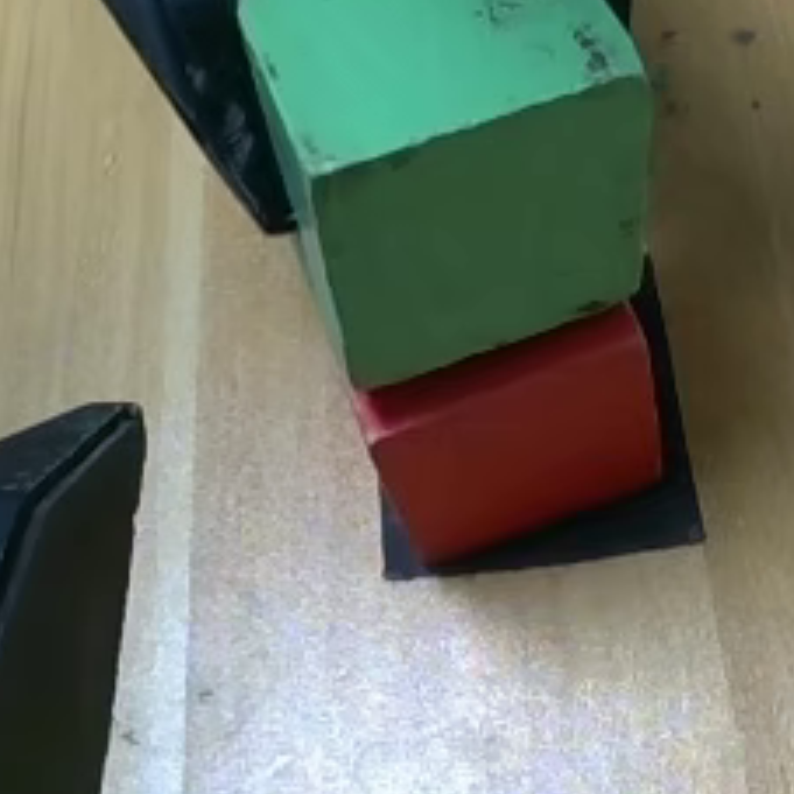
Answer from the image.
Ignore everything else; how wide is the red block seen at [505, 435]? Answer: 1.6 in
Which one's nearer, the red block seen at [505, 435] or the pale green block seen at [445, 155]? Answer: The pale green block
